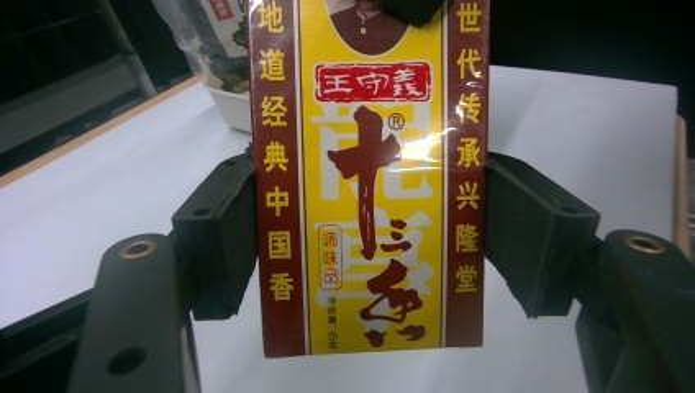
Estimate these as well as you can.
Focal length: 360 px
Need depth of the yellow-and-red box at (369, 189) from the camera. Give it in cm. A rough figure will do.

~8 centimeters

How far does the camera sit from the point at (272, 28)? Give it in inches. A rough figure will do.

~3 inches

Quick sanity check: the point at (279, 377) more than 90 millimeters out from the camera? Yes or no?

yes

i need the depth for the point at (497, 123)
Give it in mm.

~322 millimeters

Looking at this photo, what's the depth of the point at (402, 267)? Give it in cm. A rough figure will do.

~9 centimeters

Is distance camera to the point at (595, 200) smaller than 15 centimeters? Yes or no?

no

